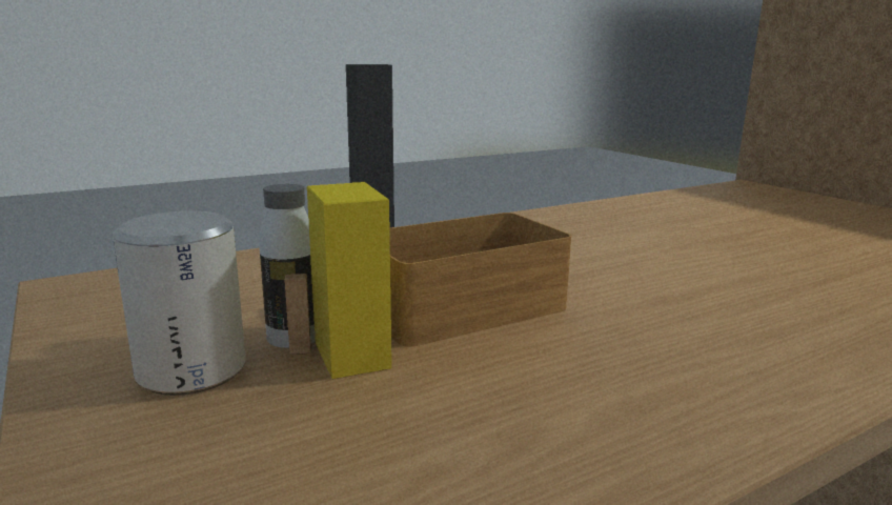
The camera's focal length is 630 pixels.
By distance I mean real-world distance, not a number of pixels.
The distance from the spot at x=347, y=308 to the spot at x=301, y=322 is 2.3in.
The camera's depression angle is 18°.
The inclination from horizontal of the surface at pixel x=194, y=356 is 90°.
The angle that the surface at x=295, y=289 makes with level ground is 90°.
